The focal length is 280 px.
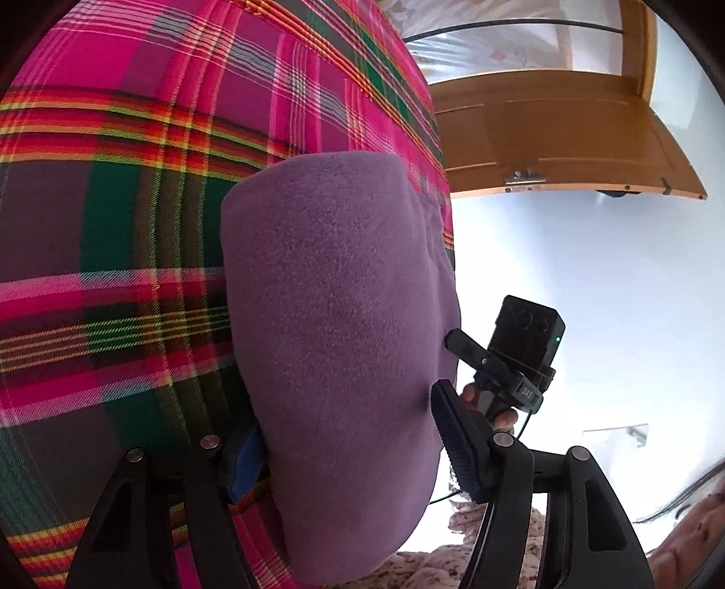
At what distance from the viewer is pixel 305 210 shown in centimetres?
8.3

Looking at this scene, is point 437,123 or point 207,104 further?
point 437,123

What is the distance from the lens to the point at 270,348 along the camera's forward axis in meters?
0.086

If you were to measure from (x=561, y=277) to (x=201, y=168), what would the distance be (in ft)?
4.630

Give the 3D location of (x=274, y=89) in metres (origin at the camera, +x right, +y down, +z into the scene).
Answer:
(-0.051, -0.130, 0.119)

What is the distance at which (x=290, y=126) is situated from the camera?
5.27 inches

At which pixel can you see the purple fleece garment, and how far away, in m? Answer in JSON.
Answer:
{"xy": [334, 344], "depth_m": 0.093}

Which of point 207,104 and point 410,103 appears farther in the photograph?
point 410,103

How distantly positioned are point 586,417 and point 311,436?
4.845ft

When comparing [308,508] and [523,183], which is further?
[523,183]

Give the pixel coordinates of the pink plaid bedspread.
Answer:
[113,190]

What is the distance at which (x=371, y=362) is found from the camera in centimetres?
10.1

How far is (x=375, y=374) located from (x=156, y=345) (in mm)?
82

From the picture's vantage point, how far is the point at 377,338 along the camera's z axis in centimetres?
10.3

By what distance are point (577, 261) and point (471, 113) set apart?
934 millimetres

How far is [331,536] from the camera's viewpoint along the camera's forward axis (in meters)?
0.096

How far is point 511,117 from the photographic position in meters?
1.004

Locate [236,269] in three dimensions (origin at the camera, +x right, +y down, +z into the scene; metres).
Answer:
(-0.040, -0.013, 0.084)

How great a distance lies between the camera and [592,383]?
95.0 cm
